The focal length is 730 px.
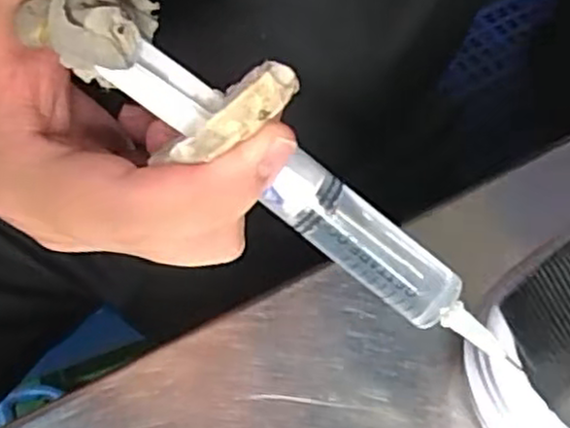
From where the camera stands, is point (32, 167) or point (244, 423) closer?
point (32, 167)

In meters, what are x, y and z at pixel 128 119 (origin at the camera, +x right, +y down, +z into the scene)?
(-0.052, -0.032, 0.238)

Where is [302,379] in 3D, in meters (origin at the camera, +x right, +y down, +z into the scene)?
(0.005, 0.053, 0.238)

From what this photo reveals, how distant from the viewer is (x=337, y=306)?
0.249 m

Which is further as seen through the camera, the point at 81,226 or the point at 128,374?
the point at 128,374

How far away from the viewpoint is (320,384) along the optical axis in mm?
237

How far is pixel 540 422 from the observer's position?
19.8 centimetres

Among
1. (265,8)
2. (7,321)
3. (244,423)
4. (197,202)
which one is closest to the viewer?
(197,202)

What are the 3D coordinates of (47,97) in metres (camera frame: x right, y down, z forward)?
(-0.064, -0.031, 0.190)

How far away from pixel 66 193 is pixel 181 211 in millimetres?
34

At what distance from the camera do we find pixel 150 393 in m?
0.231

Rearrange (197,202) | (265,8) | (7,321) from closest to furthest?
1. (197,202)
2. (265,8)
3. (7,321)

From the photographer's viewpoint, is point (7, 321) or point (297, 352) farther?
point (7, 321)

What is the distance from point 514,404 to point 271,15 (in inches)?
7.01

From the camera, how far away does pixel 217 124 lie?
158mm

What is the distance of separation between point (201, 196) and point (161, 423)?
0.097 m

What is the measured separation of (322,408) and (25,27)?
14.4 centimetres

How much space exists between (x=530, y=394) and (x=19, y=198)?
14.1cm

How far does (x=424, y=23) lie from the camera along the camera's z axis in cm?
32.6

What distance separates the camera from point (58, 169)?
17.7cm

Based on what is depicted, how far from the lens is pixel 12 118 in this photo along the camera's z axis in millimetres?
183

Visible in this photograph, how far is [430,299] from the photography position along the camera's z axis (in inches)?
7.44
